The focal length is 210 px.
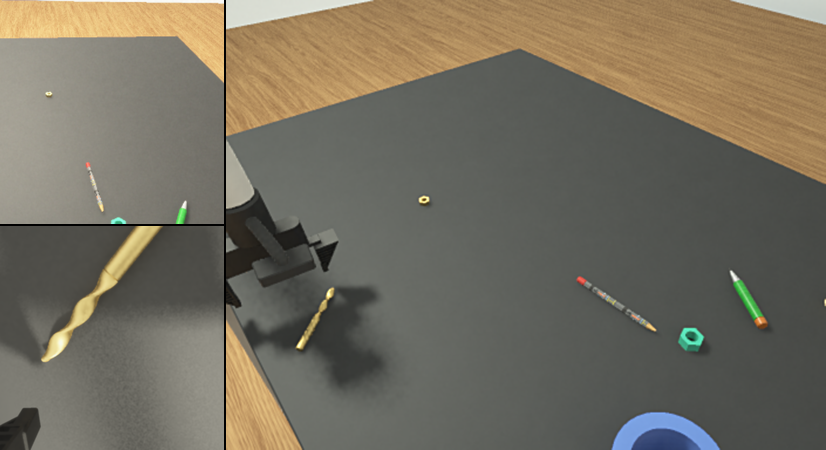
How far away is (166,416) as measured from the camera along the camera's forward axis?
0.436 ft

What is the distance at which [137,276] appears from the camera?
0.342 ft

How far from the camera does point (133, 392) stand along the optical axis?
5.02 inches

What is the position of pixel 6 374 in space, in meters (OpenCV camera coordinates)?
(-0.061, 0.021, 0.127)

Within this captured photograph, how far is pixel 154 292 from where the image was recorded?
10.6 cm

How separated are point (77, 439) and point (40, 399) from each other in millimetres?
38

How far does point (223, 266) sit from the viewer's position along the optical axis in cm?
10.0

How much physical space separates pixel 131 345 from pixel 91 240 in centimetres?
5.6

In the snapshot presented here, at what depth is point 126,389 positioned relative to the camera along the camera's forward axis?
0.127 m

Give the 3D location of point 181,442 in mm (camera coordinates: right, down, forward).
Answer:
(46, 70, 140)

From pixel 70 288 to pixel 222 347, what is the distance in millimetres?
86

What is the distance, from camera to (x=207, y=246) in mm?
98

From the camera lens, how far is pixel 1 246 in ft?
0.339

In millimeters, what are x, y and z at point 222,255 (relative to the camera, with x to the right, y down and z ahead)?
(51, -39, 99)

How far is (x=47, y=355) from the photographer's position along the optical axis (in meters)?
0.113
